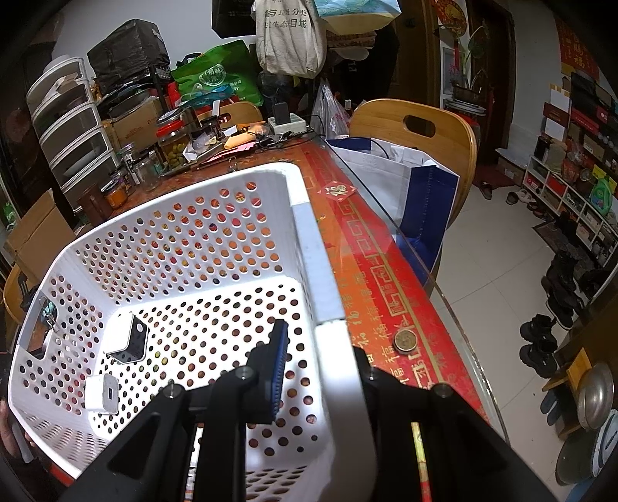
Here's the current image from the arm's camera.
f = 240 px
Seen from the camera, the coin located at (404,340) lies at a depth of 7 inches.
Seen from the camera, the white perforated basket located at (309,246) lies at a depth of 4 inches.
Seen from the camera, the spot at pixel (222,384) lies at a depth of 3 inches.
